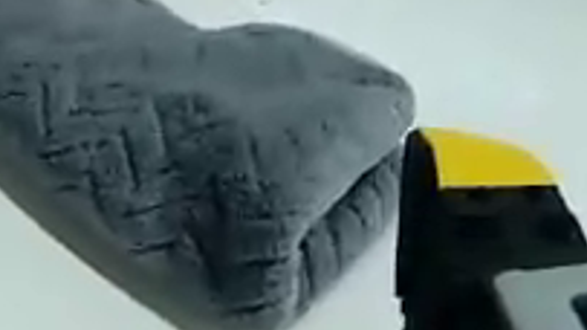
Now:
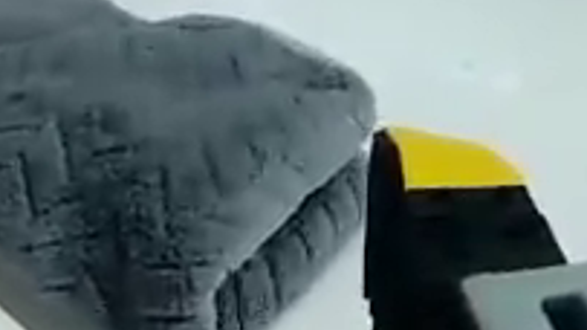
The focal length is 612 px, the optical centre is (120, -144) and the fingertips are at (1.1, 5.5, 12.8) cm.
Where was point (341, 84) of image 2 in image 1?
[386, 83]
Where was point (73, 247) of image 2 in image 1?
[174, 209]
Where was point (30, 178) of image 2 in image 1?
[132, 152]
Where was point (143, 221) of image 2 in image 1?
[239, 181]
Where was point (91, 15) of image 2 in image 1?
[160, 22]
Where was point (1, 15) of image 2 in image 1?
[83, 19]
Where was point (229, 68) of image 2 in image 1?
[290, 67]
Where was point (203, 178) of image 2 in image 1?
[286, 145]
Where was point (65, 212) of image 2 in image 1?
[165, 180]
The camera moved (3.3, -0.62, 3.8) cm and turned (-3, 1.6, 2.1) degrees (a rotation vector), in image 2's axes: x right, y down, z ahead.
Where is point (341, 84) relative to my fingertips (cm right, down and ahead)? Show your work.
Match in image 1: (386, 83)
Lens distortion: too large to triangulate
Depth by eye ≈ 23.7 cm
Right of the camera ≈ 9.4 cm
Down from the camera ≈ 9.8 cm
From the fingertips = (right, down, depth) − fingertips = (9.4, 9.8, 23.7) − (1.1, 5.5, 12.8) = (8.3, 4.3, 10.9) cm
If I closed now, would that point be between the fingertips? no
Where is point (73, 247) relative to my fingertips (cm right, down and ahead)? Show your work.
Match in image 1: (174, 209)
Lens distortion: too large to triangulate
Depth by eye ≈ 16.3 cm
Right of the camera ≈ -1.5 cm
Down from the camera ≈ 12.3 cm
From the fingertips = (right, down, depth) − fingertips = (-1.5, 12.3, 16.3) − (1.1, 5.5, 12.8) = (-2.6, 6.8, 3.5) cm
If I closed now, would that point be between the fingertips? no
